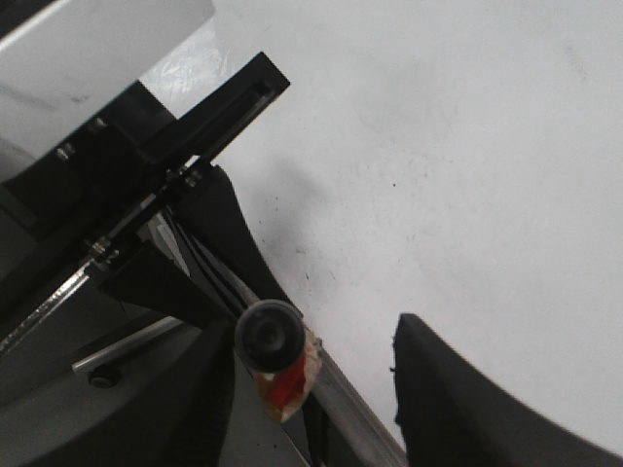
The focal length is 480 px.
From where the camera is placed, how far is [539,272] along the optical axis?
206 millimetres

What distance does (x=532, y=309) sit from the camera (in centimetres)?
20.5

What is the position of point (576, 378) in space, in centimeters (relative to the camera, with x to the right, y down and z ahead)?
(10.3, 6.2, 19.0)

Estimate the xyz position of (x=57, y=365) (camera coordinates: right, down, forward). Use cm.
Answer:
(-69.6, 38.4, 130.0)

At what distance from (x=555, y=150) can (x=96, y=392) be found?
4.554 ft

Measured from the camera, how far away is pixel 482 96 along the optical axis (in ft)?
0.777

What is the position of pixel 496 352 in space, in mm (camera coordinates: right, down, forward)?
(80, 57, 211)

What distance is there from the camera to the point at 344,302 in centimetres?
26.6

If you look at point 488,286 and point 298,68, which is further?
point 298,68

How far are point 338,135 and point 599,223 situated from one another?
0.495 ft

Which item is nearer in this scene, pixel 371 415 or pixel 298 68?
pixel 371 415

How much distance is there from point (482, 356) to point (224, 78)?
28.1 cm

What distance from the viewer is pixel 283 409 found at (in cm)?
15.0

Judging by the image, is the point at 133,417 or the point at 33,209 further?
the point at 33,209

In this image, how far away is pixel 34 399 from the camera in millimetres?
1296

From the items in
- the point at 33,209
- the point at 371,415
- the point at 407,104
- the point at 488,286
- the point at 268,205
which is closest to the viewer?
the point at 33,209

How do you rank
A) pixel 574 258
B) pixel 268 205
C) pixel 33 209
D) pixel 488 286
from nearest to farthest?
1. pixel 33 209
2. pixel 574 258
3. pixel 488 286
4. pixel 268 205

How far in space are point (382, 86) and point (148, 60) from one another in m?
0.187

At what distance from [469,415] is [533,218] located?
0.160 m

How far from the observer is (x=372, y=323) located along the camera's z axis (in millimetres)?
252

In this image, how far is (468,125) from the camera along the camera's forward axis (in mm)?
239

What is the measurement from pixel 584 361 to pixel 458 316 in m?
0.054

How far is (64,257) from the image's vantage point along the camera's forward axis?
0.170 metres
